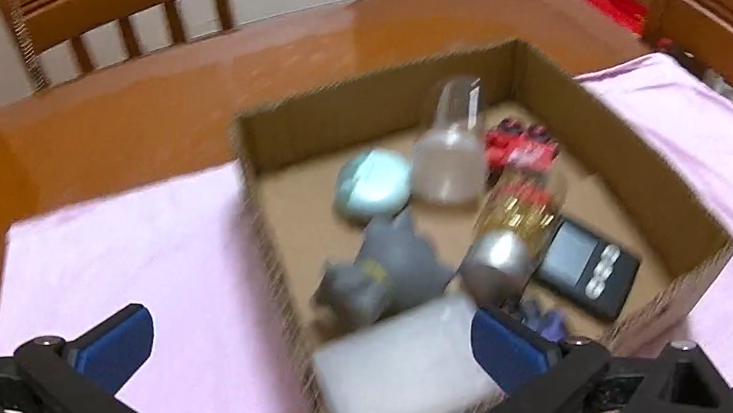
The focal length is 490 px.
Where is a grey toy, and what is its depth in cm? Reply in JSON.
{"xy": [385, 270], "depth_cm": 25.2}
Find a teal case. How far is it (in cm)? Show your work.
Position in the image: (370, 188)
Endpoints: (336, 184), (410, 192)
Span in pixels = sqrt((410 - 336)^2 + (192 - 184)^2) = 74 px
True span: about 5.0 cm
Distance from the camera = focal length * true span / span in pixels = 490 * 5.0 / 74 = 33.1 cm
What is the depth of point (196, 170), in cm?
41.0
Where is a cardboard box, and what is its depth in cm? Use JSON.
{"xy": [349, 127], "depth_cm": 37.9}
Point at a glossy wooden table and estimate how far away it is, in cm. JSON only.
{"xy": [119, 118], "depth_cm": 48.1}
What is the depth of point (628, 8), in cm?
141.3
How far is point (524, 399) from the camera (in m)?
0.07
